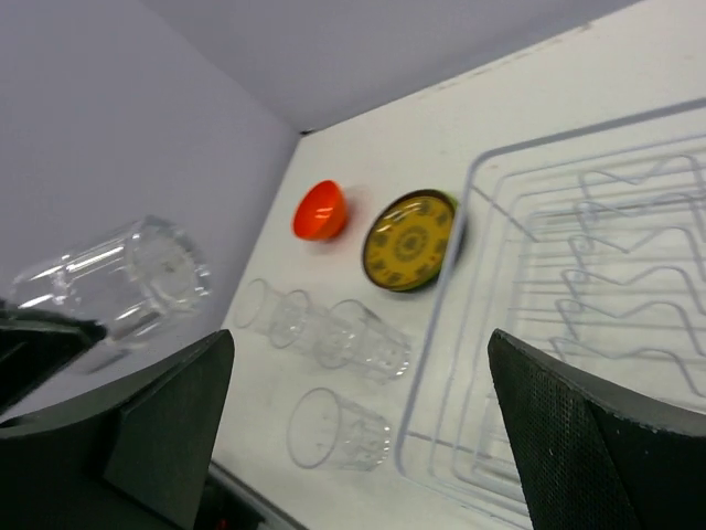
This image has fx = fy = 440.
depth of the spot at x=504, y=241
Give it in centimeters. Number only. 50.0
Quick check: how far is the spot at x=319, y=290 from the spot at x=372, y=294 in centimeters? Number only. 12.7
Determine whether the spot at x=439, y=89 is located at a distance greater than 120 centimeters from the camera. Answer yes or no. No.
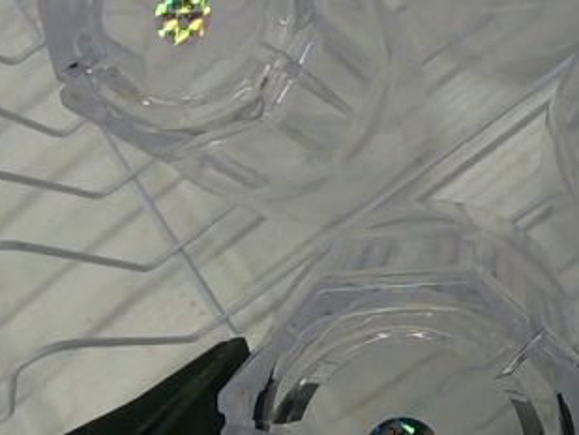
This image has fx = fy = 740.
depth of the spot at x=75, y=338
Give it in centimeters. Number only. 30.7
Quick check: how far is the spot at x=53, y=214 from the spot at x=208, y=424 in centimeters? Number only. 21.3
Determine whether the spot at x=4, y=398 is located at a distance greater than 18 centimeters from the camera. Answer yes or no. Yes.
